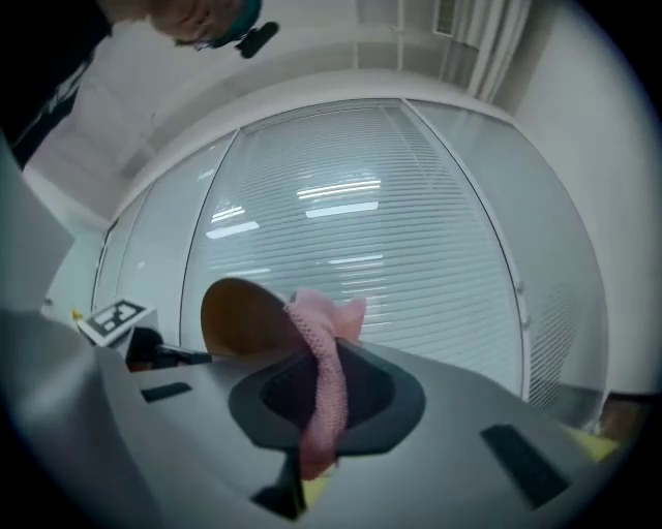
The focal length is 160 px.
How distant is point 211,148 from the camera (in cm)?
73.9

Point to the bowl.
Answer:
(239, 319)

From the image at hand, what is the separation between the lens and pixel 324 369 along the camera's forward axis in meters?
0.10

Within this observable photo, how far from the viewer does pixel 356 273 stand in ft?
1.25

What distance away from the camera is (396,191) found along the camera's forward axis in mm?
434

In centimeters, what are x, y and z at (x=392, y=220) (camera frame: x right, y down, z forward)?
(16.6, -11.9, 40.8)

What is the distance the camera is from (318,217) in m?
0.44

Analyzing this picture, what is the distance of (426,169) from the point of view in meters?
0.45

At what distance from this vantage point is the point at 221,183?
22.73 inches

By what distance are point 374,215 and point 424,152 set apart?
376mm

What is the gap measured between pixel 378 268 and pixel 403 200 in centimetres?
22.5

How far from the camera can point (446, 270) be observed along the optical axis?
13.53 inches

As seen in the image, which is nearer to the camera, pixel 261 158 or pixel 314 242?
pixel 314 242

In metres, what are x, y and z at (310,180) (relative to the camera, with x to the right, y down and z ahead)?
(-0.073, -0.284, 0.494)

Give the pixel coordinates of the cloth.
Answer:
[322,382]

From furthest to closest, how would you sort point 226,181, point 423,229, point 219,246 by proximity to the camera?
point 226,181 > point 219,246 > point 423,229

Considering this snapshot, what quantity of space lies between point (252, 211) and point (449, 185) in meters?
0.67

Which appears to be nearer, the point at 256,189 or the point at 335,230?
the point at 335,230

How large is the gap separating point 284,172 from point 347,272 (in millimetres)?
449
